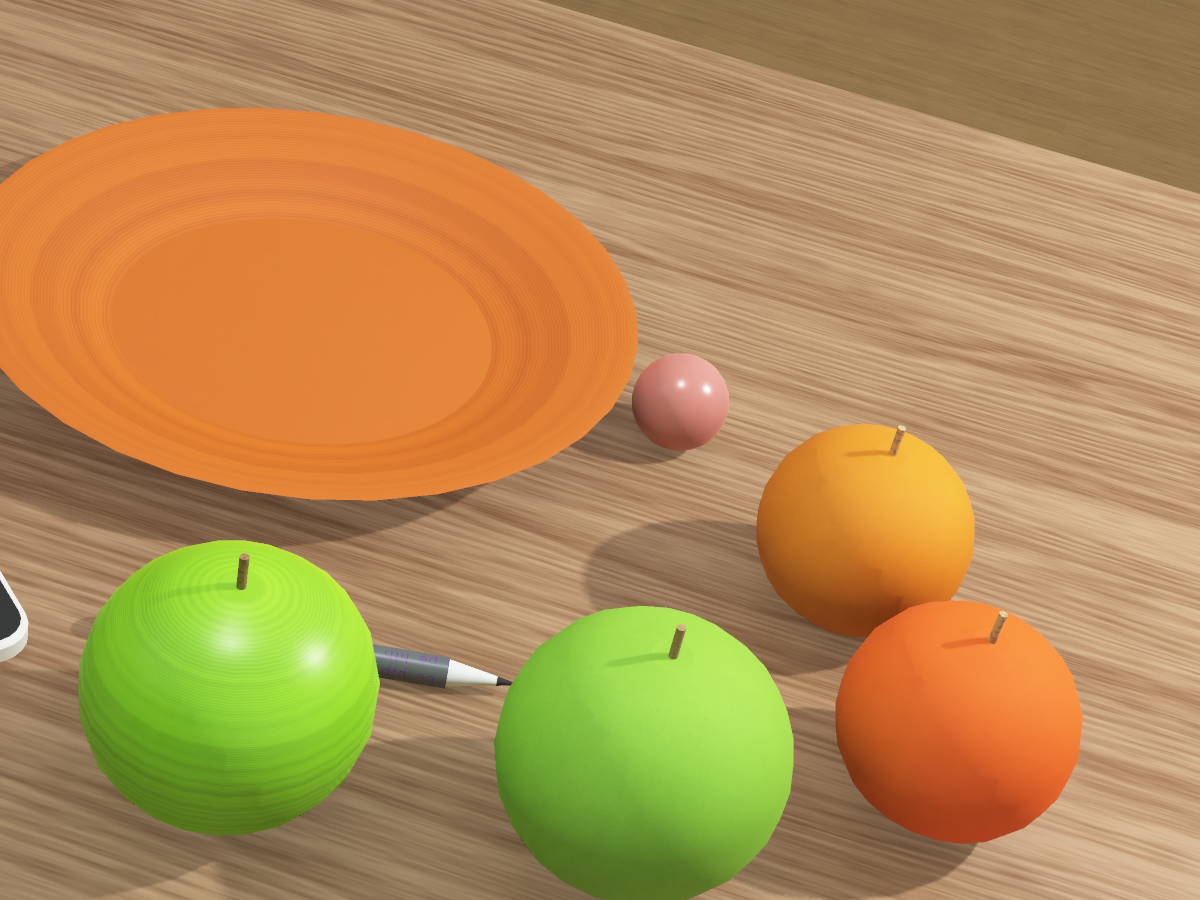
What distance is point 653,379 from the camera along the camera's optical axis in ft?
2.233

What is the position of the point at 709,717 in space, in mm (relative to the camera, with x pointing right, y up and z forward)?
(27, -67, 501)

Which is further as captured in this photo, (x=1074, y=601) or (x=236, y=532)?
(x=1074, y=601)

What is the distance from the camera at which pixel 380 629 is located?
0.602 meters

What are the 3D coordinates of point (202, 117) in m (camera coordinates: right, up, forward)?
(-0.152, 0.127, 0.767)

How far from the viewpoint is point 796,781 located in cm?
58.6

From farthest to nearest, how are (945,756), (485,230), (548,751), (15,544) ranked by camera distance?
1. (485,230)
2. (15,544)
3. (945,756)
4. (548,751)

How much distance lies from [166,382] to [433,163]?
0.163 m

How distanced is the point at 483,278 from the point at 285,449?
0.130 m

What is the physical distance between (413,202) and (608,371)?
127 millimetres

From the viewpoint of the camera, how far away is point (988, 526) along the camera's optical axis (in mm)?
699

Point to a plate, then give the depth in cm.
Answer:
(306, 304), 71.7 cm

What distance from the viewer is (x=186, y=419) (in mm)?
651

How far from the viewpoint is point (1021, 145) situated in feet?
3.045

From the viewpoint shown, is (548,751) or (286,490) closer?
(548,751)

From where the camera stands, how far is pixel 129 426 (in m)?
0.628

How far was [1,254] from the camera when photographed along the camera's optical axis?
0.680m

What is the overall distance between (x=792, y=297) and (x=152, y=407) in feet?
0.867
